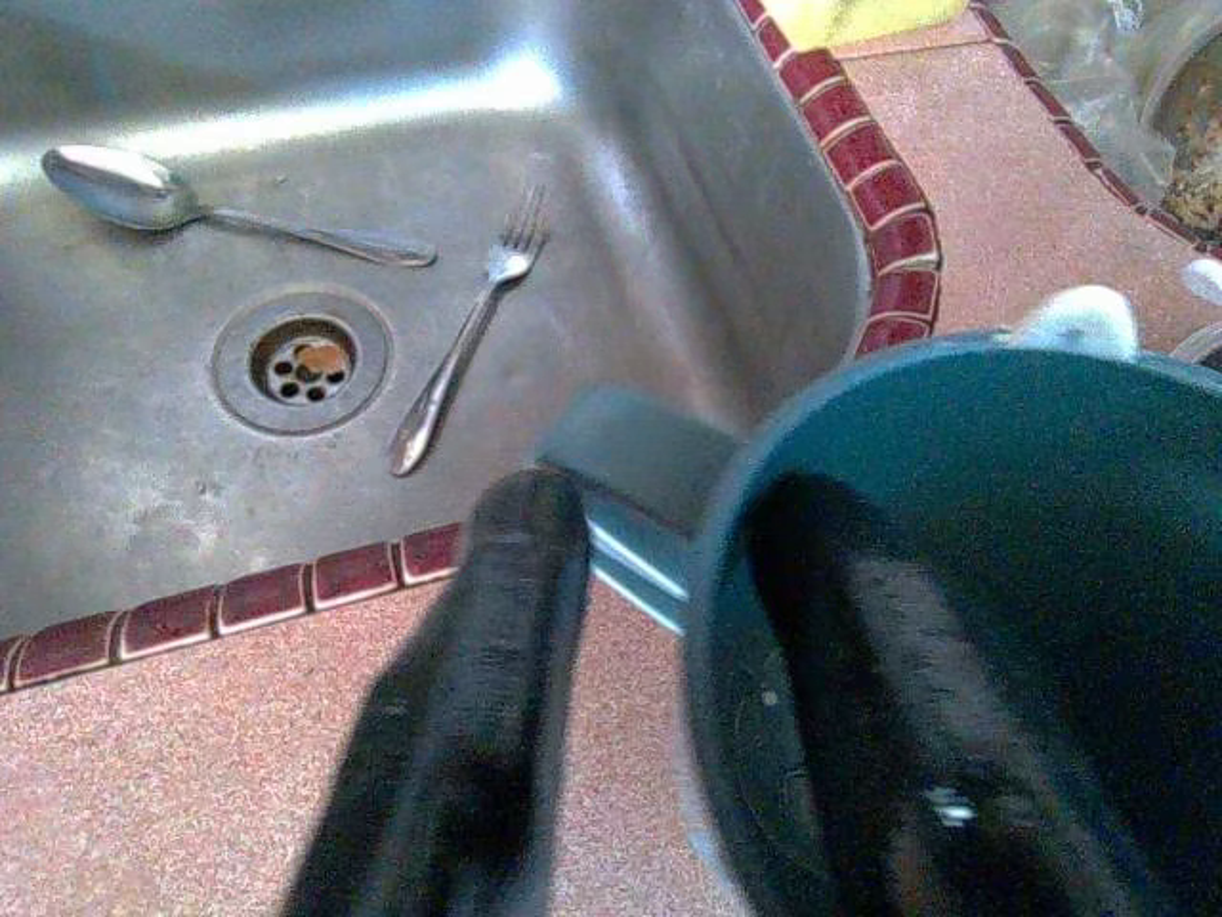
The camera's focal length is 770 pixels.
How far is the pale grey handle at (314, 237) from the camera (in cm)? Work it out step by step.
Real size ≈ 11.3 cm
Opposite edges: (219, 221), (433, 258)
Size in the image = sqrt((433 - 219)^2 + (258 - 221)^2) = 217 px
Depth = focal length * real size / size in the image = 770 * 11.3 / 217 = 40.1 cm
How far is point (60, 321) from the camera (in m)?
0.367
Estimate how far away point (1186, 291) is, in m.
0.222
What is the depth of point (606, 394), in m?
0.115
